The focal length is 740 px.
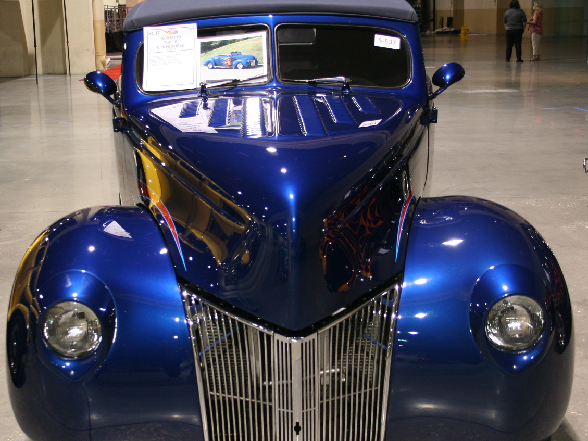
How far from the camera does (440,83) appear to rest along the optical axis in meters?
3.75

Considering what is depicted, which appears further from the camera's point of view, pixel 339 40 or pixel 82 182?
pixel 82 182

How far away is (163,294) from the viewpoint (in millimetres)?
2186

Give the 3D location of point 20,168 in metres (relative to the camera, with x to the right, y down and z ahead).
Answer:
(-2.74, -0.52, 7.31)

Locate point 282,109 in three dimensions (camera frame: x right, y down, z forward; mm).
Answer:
(-45, -426, 2839)

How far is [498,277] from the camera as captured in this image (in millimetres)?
2231

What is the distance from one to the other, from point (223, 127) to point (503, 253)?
1.04 m

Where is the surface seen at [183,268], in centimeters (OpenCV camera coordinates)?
(-34, 15, 225)

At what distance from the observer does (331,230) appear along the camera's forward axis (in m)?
2.18

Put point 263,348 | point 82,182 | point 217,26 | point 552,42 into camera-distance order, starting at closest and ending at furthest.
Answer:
point 263,348 → point 217,26 → point 82,182 → point 552,42

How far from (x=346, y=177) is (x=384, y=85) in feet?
3.92

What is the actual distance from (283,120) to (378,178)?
476 mm

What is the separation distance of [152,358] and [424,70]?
201cm

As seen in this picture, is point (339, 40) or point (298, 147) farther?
point (339, 40)

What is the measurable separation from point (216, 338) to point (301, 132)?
0.79 meters

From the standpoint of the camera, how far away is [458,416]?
2207mm

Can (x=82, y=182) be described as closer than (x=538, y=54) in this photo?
Yes

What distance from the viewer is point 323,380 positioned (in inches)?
84.1

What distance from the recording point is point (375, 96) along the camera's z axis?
3.19 m

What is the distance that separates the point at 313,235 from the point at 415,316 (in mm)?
391

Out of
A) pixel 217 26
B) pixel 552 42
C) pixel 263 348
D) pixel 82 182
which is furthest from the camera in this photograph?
pixel 552 42

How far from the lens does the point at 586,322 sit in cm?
371

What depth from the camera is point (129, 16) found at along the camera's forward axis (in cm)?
367
